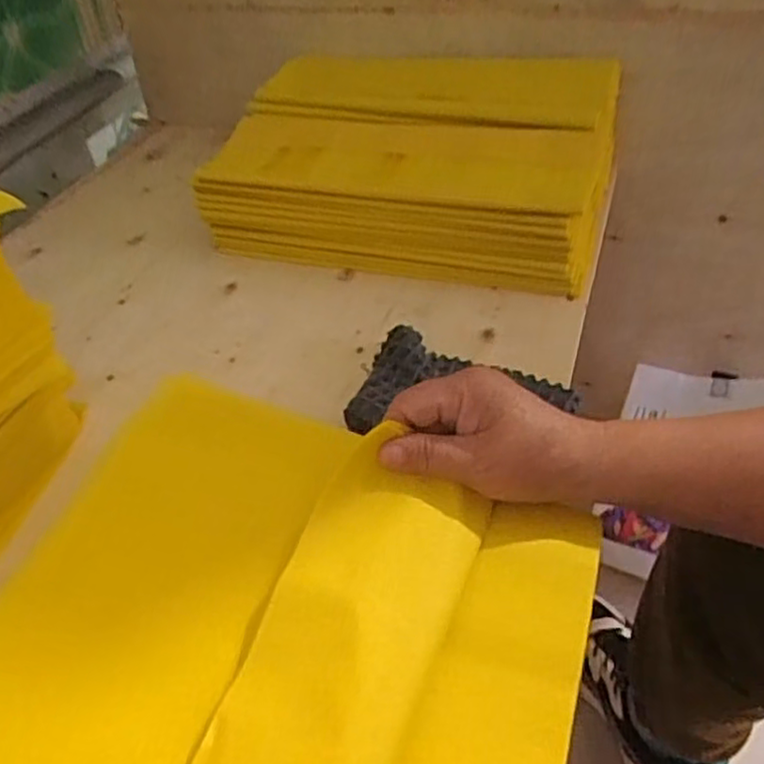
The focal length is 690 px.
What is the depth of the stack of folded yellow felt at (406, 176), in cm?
71.4
